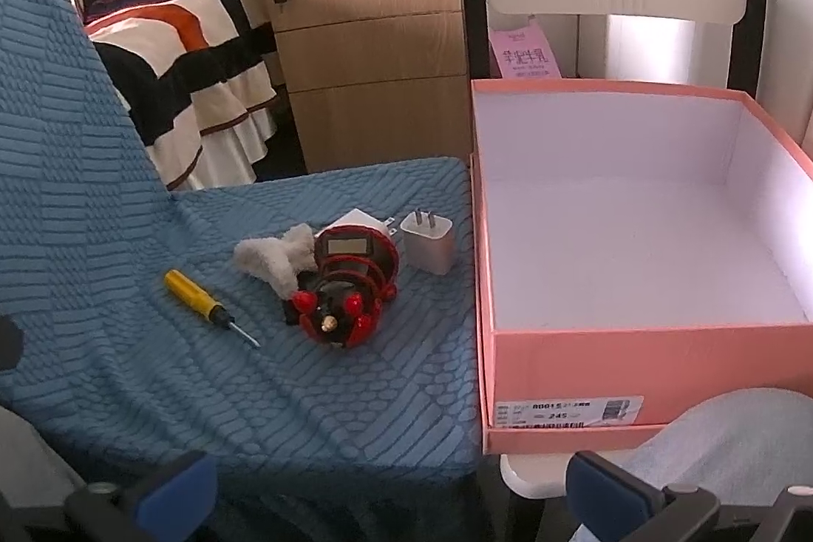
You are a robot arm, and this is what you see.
Seen from the camera, of the white plug charger at (431, 245) and the open pink box at (672, 353) the further one is the white plug charger.
The white plug charger at (431, 245) is roughly 1.8 in across.
The vector from the open pink box at (672, 353) to the white plug charger at (431, 245) has a length of 9.2 in.
